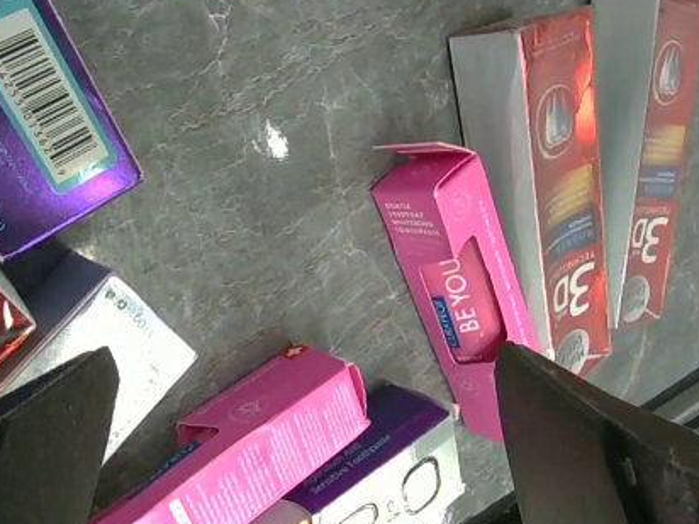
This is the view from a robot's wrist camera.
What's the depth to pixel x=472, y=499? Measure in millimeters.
The camera is 394 mm from pixel x=472, y=499.
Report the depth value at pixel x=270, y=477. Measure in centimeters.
That's 24.5 cm.
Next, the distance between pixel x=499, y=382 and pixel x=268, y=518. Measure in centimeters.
Best guess: 14.7 cm.
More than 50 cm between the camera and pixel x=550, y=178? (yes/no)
no
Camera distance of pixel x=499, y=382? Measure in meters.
Roughly 0.147 m.
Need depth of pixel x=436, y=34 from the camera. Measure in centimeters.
Around 31.8 cm.
